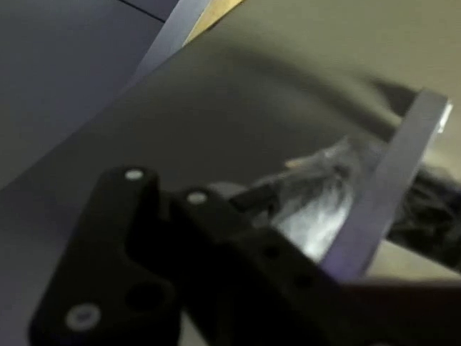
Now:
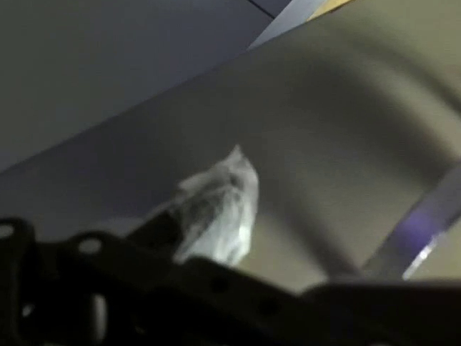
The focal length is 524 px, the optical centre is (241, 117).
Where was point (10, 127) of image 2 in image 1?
out of view
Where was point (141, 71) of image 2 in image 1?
[32, 104]
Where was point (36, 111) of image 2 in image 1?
out of view
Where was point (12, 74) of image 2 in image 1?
out of view
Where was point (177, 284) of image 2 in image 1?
on the gripper
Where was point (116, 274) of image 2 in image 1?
on the gripper
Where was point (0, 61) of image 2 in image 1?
out of view
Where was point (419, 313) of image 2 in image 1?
on the gripper
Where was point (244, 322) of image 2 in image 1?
on the gripper
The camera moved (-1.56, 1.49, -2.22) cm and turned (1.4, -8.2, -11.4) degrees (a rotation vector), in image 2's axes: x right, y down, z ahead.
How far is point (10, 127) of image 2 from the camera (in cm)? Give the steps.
In image 1: out of view, so can't triangulate
Depth ≈ 55.0 cm
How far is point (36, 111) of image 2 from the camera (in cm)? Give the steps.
In image 1: out of view, so can't triangulate
Depth ≈ 55.0 cm
